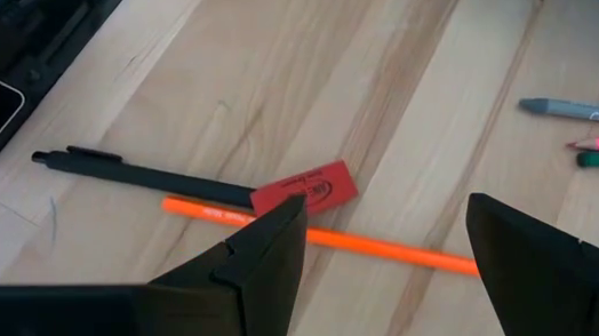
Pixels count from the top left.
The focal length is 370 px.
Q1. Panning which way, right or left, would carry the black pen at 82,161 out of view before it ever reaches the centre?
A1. right

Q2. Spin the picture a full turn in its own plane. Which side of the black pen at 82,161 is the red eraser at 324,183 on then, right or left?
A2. right

